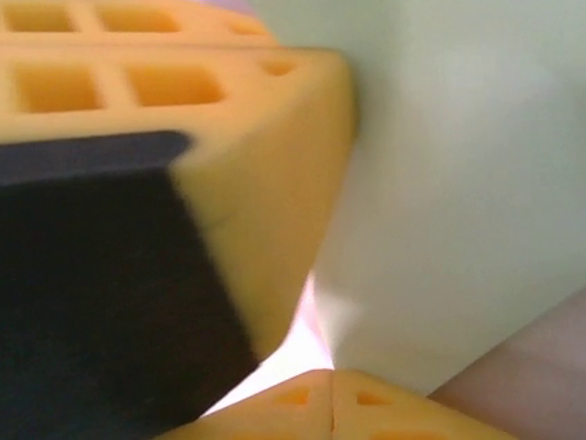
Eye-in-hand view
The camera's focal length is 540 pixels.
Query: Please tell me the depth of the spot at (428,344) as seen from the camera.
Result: Depth: 3.1 in.
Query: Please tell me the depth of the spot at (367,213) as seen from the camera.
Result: Depth: 3.3 in.
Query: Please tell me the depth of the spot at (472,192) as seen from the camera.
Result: Depth: 2.6 in.
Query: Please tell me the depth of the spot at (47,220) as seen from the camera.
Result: Depth: 1.8 in.
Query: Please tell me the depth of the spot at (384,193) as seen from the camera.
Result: Depth: 3.1 in.
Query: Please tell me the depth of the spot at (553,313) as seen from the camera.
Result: Depth: 2.4 in.
